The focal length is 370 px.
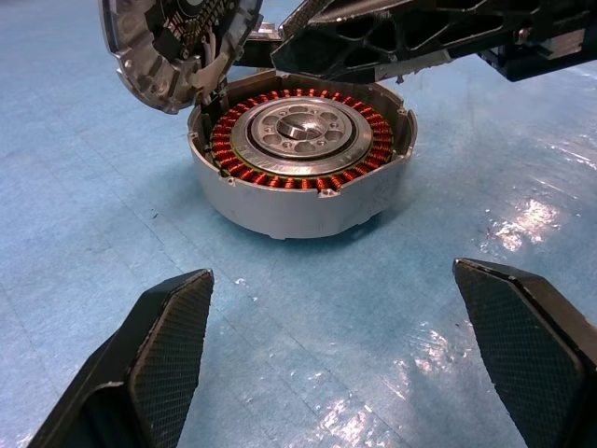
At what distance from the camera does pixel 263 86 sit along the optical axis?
0.18 m

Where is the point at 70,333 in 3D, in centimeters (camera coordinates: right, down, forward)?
(-7.6, 3.5, 11.9)

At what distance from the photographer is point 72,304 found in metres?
0.13

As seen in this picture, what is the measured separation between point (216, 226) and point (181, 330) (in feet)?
0.25

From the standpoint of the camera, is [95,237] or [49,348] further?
[95,237]

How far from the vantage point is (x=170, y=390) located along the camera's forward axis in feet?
0.24

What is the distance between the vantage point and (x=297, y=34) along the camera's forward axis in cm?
11.0

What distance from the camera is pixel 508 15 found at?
9.4 centimetres

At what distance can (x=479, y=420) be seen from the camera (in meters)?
0.10

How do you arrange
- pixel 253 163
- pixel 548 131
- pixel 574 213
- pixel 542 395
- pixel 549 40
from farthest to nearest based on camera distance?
pixel 548 131, pixel 574 213, pixel 253 163, pixel 549 40, pixel 542 395

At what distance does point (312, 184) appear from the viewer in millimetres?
134

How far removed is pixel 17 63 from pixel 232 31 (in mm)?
208

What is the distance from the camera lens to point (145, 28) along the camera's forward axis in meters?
0.11

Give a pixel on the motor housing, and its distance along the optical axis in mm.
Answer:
(304, 153), 140 mm

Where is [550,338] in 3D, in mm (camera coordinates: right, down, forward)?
(45, 20, 65)

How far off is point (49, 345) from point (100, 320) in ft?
0.05

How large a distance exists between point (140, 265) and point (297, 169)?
70mm

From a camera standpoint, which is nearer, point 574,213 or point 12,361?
point 12,361
